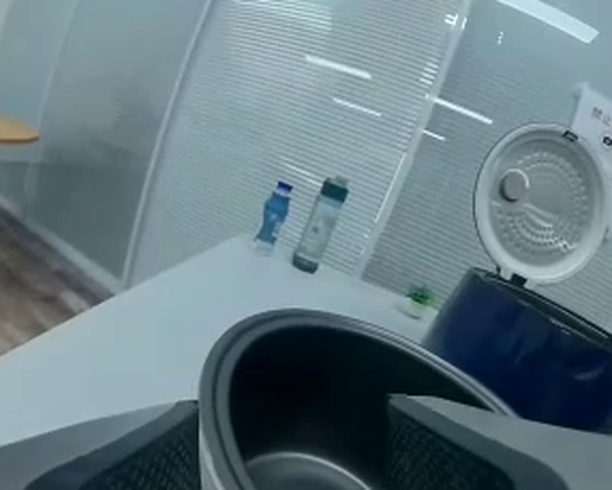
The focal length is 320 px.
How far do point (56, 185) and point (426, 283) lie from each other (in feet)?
7.017

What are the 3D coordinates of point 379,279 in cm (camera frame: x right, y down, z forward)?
(29.2, 13.6, 126.3)

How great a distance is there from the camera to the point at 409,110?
3.750ft

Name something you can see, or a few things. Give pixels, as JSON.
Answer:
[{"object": "pot", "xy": [326, 473]}]

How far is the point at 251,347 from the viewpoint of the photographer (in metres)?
0.198

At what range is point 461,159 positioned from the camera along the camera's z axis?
1121 millimetres

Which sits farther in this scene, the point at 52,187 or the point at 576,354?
the point at 52,187

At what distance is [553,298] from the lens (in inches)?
42.77

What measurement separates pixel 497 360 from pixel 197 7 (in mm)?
1772

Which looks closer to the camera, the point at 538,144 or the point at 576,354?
the point at 576,354

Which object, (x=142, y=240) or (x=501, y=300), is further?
(x=142, y=240)

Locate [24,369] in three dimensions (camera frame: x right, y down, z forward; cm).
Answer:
(-25.9, 11.7, 23.1)

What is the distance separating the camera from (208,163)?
1.391 m

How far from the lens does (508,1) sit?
0.974 m

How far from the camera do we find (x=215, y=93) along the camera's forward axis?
1339 mm

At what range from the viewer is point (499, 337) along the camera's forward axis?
31.1 cm

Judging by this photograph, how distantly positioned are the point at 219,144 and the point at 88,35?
1.234m

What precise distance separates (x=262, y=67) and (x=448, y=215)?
3.191 feet
